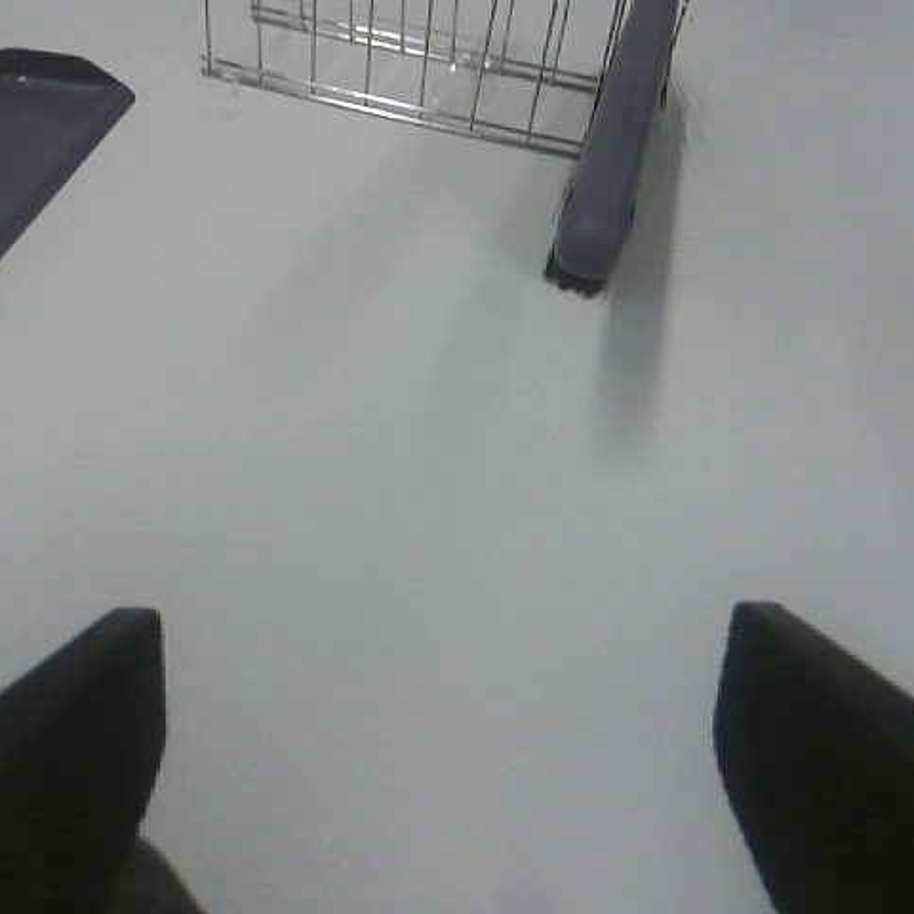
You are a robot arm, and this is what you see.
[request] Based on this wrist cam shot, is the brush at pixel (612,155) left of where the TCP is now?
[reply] No
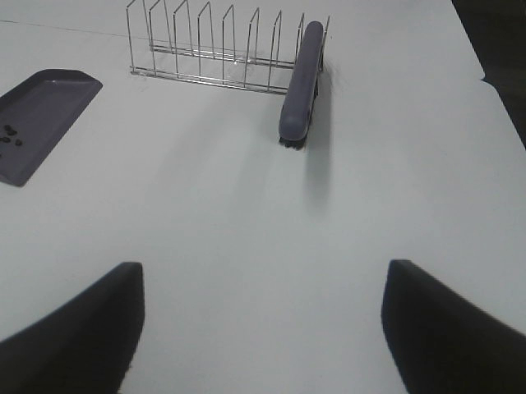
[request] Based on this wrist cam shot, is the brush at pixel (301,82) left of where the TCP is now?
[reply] No
